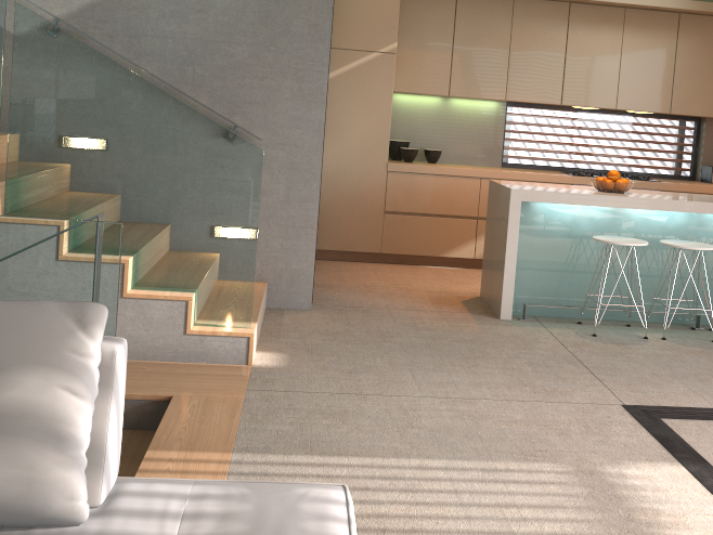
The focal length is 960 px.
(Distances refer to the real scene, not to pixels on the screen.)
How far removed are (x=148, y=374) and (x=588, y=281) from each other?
3278 millimetres

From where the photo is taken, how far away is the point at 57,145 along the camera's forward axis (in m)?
4.93

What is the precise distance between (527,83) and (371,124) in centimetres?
150

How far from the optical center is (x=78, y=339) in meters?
2.29

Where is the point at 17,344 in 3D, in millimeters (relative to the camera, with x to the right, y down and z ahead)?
(-761, 170, 2260)

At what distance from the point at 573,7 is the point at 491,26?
2.58 ft

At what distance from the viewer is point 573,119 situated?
916 cm

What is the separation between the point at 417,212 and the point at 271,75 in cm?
262

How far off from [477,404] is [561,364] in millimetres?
1026

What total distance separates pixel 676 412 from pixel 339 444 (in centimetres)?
179

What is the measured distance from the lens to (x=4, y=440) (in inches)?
87.1

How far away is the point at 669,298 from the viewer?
6.77m

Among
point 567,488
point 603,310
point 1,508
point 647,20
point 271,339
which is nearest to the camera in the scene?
point 1,508

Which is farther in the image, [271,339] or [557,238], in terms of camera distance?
[557,238]

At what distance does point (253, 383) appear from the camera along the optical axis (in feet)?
15.6

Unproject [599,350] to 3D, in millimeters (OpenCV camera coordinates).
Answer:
(1494, 509, 5865)

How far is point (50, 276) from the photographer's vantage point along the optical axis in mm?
2914

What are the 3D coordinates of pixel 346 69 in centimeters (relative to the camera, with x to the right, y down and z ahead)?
(-9, -172, 823)

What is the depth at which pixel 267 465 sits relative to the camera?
3.75m

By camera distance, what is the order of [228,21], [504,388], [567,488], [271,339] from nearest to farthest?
1. [567,488]
2. [504,388]
3. [271,339]
4. [228,21]

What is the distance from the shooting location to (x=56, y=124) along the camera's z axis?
4.91 metres

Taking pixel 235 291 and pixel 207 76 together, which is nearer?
pixel 235 291

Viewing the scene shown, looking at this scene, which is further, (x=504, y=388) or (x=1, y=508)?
(x=504, y=388)
